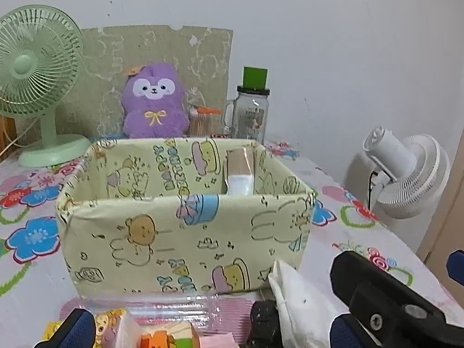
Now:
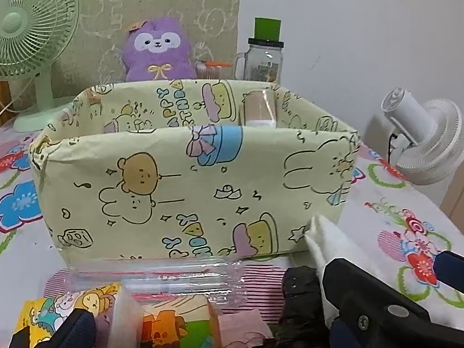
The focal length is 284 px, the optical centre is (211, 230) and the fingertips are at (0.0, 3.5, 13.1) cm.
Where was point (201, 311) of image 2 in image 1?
[186, 332]
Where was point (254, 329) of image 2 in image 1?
[227, 347]
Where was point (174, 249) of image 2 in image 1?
[166, 285]
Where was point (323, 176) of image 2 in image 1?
[284, 229]
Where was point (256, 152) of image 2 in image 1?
[230, 214]
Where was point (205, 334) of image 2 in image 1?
out of view
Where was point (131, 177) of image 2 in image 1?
[135, 232]
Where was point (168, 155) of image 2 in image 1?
[163, 217]
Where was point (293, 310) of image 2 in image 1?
[257, 334]
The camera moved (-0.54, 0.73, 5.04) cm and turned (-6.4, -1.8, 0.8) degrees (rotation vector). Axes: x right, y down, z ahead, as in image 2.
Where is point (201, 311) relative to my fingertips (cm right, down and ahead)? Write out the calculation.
Same point in image 1: (186, 332)
Lens distortion: too large to triangulate
Depth by eye ~ 13.2 cm
Right of the camera = (x - centre x) * depth / focal length = (201 - 211) * 13.2 / 284 = -0.5 cm
Down from the camera = (y - centre y) * depth / focal length = (311 - 230) * 13.2 / 284 = 3.8 cm
Offset = (right, down, depth) - fingertips = (-0.5, 3.8, 13.2) - (0.0, 3.5, 13.1) = (-0.5, 0.3, 0.1) cm
Between the fingers? yes
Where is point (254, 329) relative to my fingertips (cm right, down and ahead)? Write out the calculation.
Same point in image 1: (227, 347)
Lens distortion: too large to triangulate
Depth by eye ~ 15.2 cm
Right of the camera ~ 2.4 cm
Down from the camera ~ 5.5 cm
Offset = (right, down, depth) - fingertips = (2.4, 5.5, 15.2) - (0.0, 3.5, 13.1) = (2.4, 2.0, 2.1) cm
Between the fingers? no
